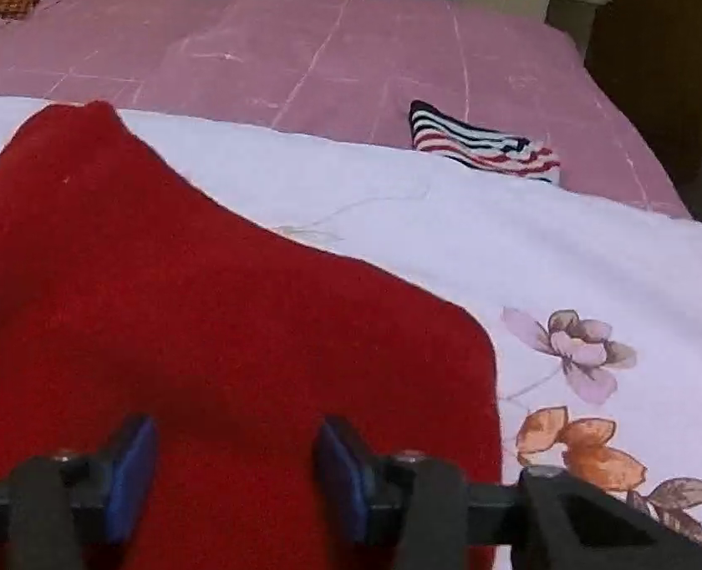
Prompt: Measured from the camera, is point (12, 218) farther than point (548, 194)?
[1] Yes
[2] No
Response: 2

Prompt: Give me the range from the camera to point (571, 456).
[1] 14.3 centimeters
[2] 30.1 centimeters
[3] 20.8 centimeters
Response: 3

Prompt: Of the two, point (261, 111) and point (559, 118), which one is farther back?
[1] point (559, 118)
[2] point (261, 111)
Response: 1

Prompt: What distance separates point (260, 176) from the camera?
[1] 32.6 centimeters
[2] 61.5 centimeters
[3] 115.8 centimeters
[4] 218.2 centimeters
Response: 1

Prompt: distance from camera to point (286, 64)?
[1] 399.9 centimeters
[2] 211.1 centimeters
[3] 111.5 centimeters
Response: 3

